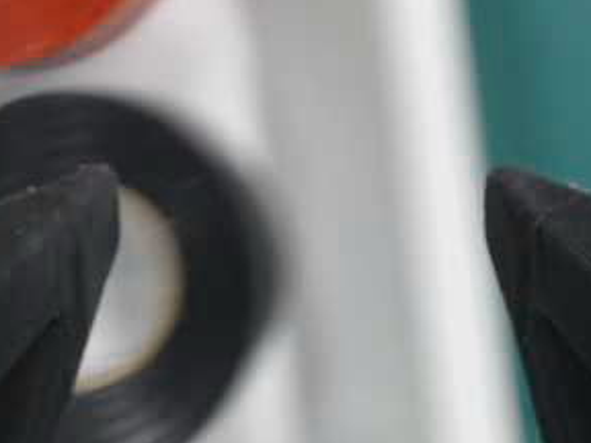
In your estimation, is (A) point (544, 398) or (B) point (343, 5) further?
(B) point (343, 5)

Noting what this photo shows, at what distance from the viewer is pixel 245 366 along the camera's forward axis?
23.1 centimetres

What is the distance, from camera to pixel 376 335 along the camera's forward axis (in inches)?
9.40

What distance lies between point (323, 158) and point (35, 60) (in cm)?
5.5

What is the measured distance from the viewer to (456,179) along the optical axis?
0.687 ft

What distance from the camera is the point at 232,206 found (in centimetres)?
22.9

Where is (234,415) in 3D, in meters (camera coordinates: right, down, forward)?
(-0.011, 0.036, 0.246)

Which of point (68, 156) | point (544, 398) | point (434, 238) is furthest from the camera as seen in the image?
point (68, 156)

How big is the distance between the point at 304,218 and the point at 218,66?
0.033 m

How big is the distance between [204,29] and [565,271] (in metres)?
0.126

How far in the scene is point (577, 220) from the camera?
0.457ft

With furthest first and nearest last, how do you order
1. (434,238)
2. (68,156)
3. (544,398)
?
(68,156)
(434,238)
(544,398)

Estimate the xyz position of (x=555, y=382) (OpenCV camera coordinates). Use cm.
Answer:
(2.8, 1.7, 14.3)

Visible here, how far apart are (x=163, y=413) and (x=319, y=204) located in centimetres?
4.8

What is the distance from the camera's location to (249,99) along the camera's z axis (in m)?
0.245

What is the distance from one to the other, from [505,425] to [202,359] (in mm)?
57

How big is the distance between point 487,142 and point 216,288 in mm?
56

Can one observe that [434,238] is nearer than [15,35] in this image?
Yes

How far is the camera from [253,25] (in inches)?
9.59

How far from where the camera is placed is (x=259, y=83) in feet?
0.801

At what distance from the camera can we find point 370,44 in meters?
0.215

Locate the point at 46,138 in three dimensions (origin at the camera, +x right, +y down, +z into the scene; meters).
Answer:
(-0.045, -0.015, 0.232)
